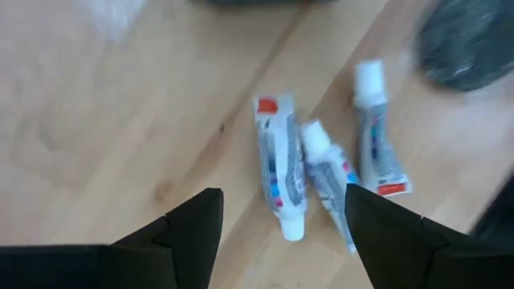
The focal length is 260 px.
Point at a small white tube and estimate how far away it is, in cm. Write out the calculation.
Pixel: (331, 169)
Edge pixels: (318, 193), (356, 176)
Size in pixels = sqrt((356 - 318)^2 + (193 - 176)^2) = 42 px
Physical size ≈ 3.0 cm
Distance = focal length * physical size / size in pixels = 260 * 3.0 / 42 = 18.6 cm
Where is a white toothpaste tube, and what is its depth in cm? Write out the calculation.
Pixel: (283, 171)
Edge pixels: (274, 98), (290, 240)
Size in pixels = sqrt((290 - 274)^2 + (240 - 98)^2) = 143 px
Physical size ≈ 10.1 cm
Distance = focal length * physical size / size in pixels = 260 * 10.1 / 143 = 18.4 cm
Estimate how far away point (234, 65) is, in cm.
17.3
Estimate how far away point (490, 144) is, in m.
0.225
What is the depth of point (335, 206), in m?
0.184
